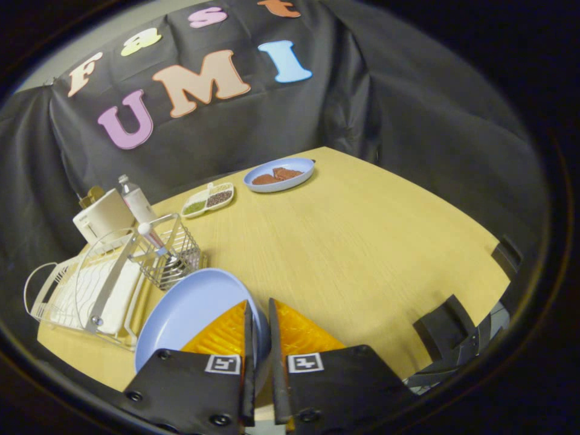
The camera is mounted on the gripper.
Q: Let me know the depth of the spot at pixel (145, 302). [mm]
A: roughly 246 millimetres
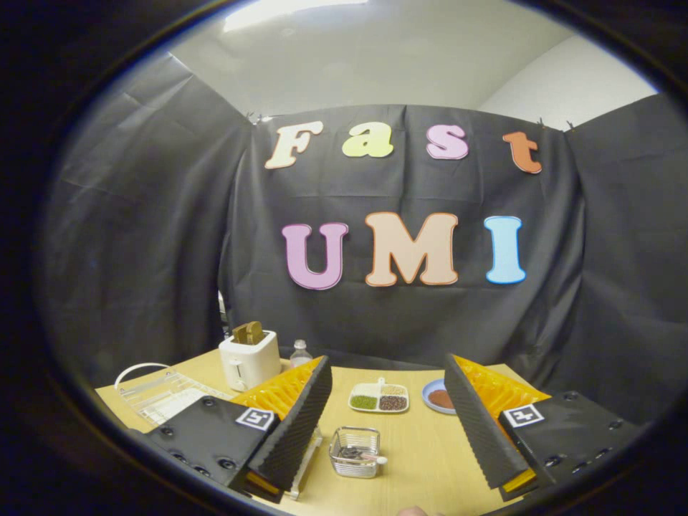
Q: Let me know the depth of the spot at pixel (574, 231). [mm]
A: roughly 658 millimetres
